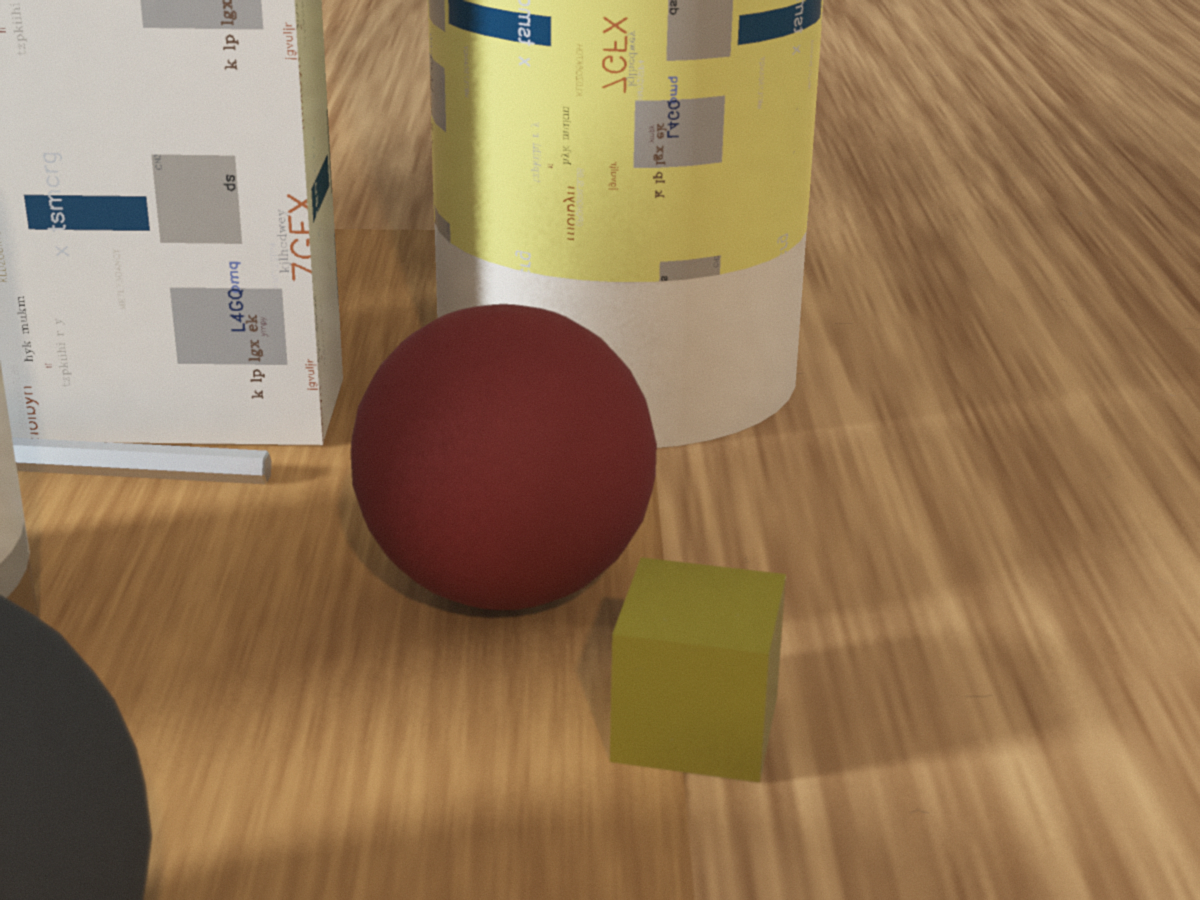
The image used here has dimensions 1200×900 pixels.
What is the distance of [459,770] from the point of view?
0.285m

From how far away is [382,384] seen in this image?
12.21 inches

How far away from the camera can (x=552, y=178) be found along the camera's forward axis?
14.40 inches

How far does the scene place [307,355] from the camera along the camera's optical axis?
0.379 meters

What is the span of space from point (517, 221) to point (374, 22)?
0.417 metres

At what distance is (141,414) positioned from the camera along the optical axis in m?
0.386

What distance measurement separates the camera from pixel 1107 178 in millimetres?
576

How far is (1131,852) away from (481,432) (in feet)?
0.408

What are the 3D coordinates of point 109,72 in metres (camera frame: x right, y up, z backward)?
(-0.099, 0.076, -0.351)

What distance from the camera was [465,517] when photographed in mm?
298

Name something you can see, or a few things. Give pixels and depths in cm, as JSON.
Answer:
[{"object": "block", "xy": [696, 669], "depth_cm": 27.6}]

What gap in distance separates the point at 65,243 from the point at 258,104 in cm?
5.3

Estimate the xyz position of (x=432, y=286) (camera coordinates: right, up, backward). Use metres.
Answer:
(-0.046, 0.045, -0.479)

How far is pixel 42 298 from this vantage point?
0.373 m

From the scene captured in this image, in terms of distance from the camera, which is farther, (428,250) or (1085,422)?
(428,250)

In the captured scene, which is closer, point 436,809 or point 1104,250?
point 436,809

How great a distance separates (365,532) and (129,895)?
152 millimetres

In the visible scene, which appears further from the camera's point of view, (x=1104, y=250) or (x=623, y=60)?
(x=1104, y=250)
